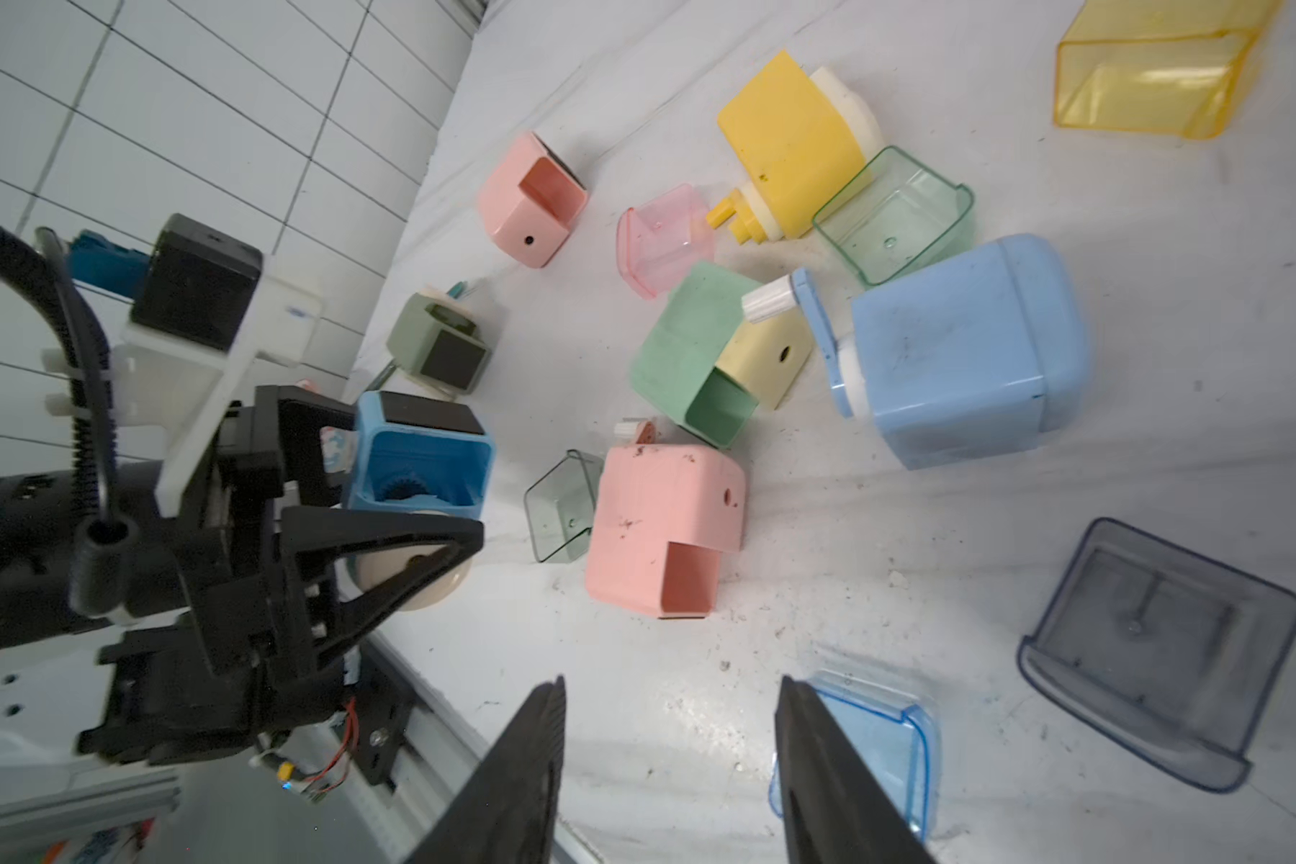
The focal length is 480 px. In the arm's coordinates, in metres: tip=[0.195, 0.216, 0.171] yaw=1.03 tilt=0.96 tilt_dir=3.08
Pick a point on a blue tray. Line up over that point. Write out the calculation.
Blue tray: at (875, 740)
Spot straight below the gripper: (863, 662)
Gap right in the picture ≈ 0.002 m
Gap up in the picture ≈ -0.029 m
Picture right, in the arm's axes = (cos(yaw), sin(yaw)) = (cos(1.03), sin(1.03)) = (0.515, 0.857)
Picture up, in the arm's axes = (-sin(yaw), cos(yaw)) = (-0.857, 0.515)
Move = gap right × picture right + gap up × picture up = 0.002 × (0.515, 0.857) + (-0.029) × (-0.857, 0.515) = (0.026, -0.013) m
Goal = tip + move = (0.195, 0.216) + (0.026, -0.013) = (0.221, 0.203) m
Length of the move = √(0.026² + (-0.013)²) = 0.029 m
Lined up to begin with (within 0.02 m)? 0.029 ≥ 0.02, so no
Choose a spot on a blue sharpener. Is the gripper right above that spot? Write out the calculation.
Blue sharpener: at (418, 448)
Spot straight below the gripper: (863, 662)
Gap right in the picture ≈ -0.162 m
Gap up in the picture ≈ 0.086 m
Picture right, in the arm's axes = (cos(yaw), sin(yaw)) = (cos(1.03), sin(1.03)) = (0.515, 0.857)
Picture up, in the arm's axes = (-sin(yaw), cos(yaw)) = (-0.857, 0.515)
Move = gap right × picture right + gap up × picture up = -0.162 × (0.515, 0.857) + 0.086 × (-0.857, 0.515) = (-0.157, -0.095) m
Goal = tip + move = (0.195, 0.216) + (-0.157, -0.095) = (0.038, 0.121) m
Length of the move = √((-0.157)² + (-0.095)²) = 0.184 m
Lined up (within 0.02 m)? 0.184 ≥ 0.02, so no
